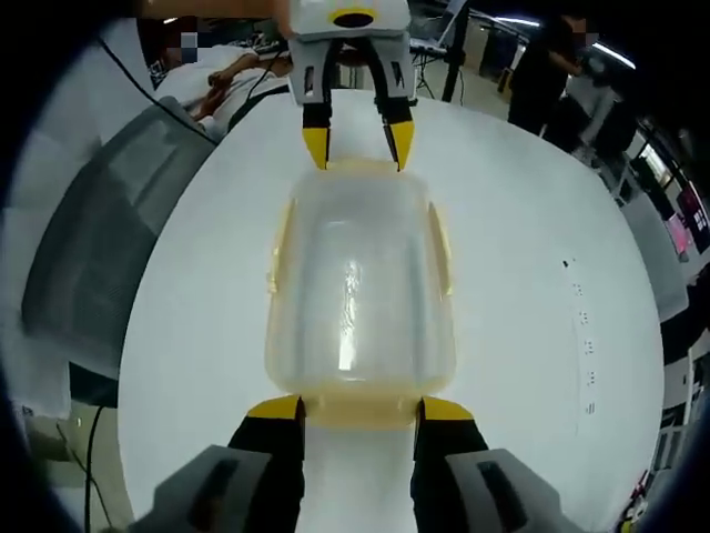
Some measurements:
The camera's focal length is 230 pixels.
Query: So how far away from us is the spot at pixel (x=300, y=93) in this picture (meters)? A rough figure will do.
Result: It's 0.13 m away.
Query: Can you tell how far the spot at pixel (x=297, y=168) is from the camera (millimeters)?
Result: 293 mm.
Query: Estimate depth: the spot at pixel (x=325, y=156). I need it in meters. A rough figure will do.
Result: About 0.17 m from the camera.
